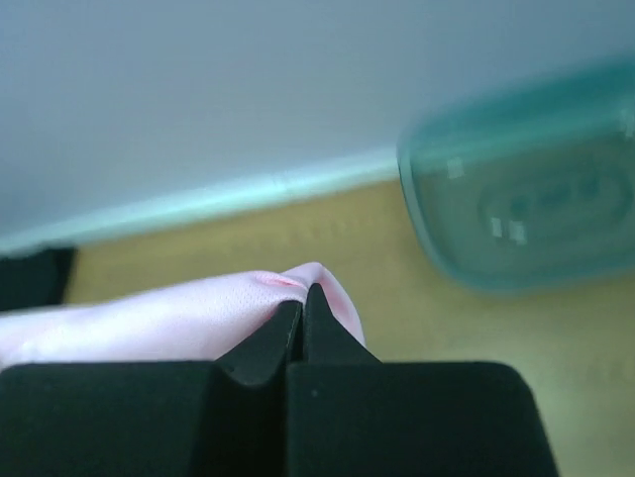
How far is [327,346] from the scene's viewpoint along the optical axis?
0.088 meters

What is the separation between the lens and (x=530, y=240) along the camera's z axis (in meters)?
0.494

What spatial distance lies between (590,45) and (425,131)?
0.204 metres

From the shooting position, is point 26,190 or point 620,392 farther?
point 26,190

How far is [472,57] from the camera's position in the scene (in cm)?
45.4

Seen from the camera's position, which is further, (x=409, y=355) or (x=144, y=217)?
(x=144, y=217)

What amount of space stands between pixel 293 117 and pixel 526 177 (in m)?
0.320

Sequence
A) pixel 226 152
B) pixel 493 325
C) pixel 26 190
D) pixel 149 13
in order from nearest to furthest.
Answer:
pixel 149 13
pixel 493 325
pixel 226 152
pixel 26 190

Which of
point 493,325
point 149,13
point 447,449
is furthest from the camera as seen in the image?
point 493,325

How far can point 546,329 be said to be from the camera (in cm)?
44.7

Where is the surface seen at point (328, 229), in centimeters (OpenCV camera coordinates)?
(1.6, -1.2, 58.0)

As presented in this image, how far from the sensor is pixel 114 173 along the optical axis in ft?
1.917

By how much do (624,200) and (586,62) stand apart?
0.175 m

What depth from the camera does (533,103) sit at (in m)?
0.514

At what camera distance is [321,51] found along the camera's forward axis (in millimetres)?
437

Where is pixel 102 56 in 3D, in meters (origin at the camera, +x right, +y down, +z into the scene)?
(-0.228, -0.193, 0.422)

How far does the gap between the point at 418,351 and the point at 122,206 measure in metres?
0.515

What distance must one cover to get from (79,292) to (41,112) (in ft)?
0.986

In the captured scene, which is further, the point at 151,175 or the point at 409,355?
the point at 151,175

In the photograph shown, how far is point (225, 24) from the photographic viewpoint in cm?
40.3

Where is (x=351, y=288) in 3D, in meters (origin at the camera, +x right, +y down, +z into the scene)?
(0.046, 0.066, 0.531)

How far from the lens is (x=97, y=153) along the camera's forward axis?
547 millimetres

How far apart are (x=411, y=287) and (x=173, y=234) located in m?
0.390
